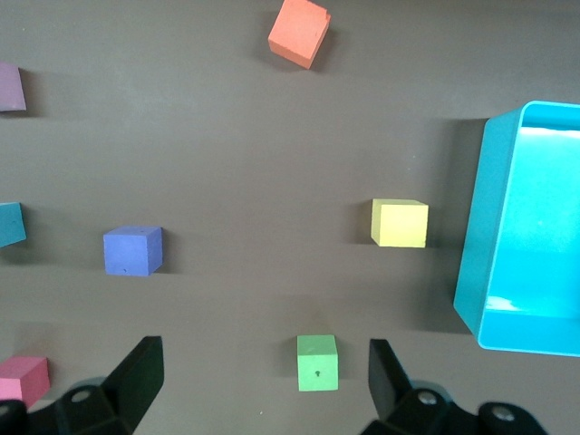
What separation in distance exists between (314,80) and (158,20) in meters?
0.237

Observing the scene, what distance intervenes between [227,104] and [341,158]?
0.185 metres

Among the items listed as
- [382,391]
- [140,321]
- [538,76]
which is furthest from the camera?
[140,321]

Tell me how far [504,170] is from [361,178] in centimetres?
18.7

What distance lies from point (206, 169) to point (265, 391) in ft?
1.264

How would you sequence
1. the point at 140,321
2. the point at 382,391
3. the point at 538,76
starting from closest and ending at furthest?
the point at 382,391, the point at 538,76, the point at 140,321

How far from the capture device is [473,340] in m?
0.575

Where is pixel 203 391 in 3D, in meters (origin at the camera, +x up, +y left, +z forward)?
(-0.297, 0.153, 0.599)

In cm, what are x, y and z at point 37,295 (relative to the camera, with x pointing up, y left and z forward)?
(-12.7, 42.0, 57.3)

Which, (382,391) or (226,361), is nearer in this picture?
(382,391)

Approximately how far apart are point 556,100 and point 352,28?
315 mm

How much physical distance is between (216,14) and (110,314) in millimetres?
493

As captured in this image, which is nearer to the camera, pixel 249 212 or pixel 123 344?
pixel 249 212

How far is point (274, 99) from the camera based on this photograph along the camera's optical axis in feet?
1.679

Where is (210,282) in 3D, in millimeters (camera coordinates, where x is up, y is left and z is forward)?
(-102, 131, 563)

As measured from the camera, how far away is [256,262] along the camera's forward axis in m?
0.557

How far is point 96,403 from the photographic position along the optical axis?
0.338 feet

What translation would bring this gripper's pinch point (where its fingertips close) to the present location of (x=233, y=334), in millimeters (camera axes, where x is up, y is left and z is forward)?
(-132, 87, 415)

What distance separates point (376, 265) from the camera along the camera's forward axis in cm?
55.5

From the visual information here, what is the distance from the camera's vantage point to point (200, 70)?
19.89 inches

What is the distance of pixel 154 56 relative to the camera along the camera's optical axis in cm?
50.3

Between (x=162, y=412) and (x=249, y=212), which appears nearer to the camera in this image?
(x=249, y=212)

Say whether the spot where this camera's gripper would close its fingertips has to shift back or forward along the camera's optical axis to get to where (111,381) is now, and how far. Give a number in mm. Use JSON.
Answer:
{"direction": "back", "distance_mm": 50}

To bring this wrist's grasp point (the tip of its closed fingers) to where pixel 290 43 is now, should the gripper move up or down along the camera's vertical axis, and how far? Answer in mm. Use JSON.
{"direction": "up", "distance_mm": 280}

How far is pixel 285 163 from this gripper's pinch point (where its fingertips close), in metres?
0.391

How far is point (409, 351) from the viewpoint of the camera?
1.902 feet

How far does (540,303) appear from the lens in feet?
1.831
